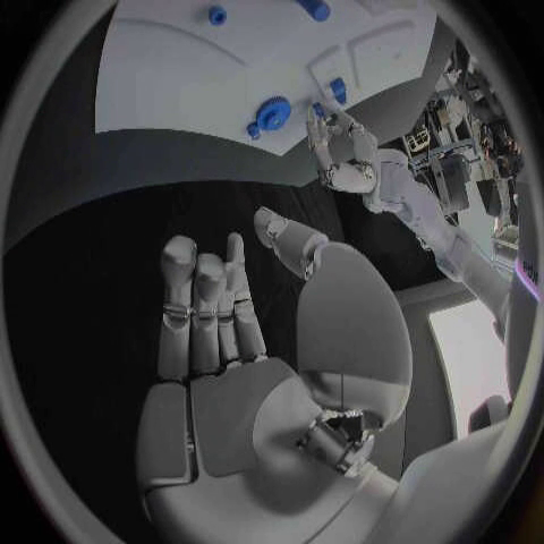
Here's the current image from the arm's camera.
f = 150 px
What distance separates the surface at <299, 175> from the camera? Looks like 24.0 in.
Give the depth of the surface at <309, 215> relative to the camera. Its depth is about 68.4 in.
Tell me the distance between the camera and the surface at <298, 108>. The surface at <298, 108> sits about 8.3 in away.
